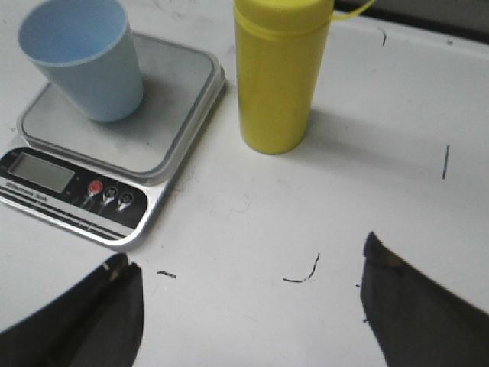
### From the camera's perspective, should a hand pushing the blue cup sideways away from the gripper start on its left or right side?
right

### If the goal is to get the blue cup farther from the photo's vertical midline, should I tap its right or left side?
right

